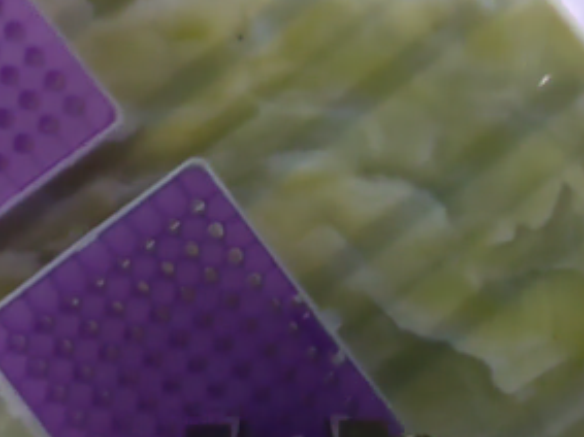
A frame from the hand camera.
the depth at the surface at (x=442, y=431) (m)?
0.313 metres
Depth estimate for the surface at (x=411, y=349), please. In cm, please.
31.2 centimetres
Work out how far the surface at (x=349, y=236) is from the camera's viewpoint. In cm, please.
31.1 centimetres
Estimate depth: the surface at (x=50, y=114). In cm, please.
26.3 centimetres
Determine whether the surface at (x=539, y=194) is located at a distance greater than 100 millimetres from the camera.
yep
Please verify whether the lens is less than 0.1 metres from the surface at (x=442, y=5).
nope
